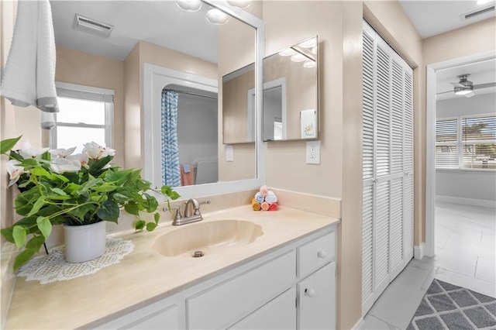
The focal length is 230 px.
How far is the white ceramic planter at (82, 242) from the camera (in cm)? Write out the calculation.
Edge pixels: (64, 242), (106, 242)
True size ≈ 13.9 cm
Size in pixels = 106 - 64 = 42 px
Depth = focal length * true size / size in pixels = 230 * 13.9 / 42 = 76.1 cm
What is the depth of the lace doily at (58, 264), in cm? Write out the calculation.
Edge pixels: (17, 272), (132, 251)
True size ≈ 38.0 cm
Size in pixels = sqrt((132 - 17)^2 + (272 - 251)^2) = 117 px
Depth = focal length * true size / size in pixels = 230 * 38.0 / 117 = 74.7 cm
